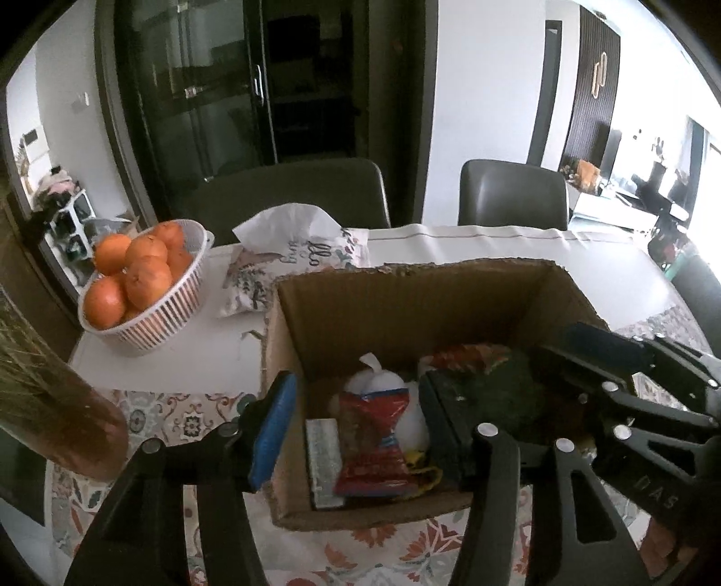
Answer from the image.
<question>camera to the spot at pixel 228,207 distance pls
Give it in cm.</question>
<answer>Approximately 44.8 centimetres.</answer>
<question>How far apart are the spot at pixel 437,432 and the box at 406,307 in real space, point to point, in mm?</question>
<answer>The distance is about 128 millimetres.</answer>
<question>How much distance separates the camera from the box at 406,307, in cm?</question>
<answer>The box at 406,307 sits about 20.8 centimetres away.</answer>
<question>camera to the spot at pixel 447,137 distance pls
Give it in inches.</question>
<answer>It's 42.2 inches away.</answer>
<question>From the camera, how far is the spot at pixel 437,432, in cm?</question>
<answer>8.8 centimetres or so.</answer>
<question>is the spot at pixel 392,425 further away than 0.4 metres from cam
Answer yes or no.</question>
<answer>No.</answer>
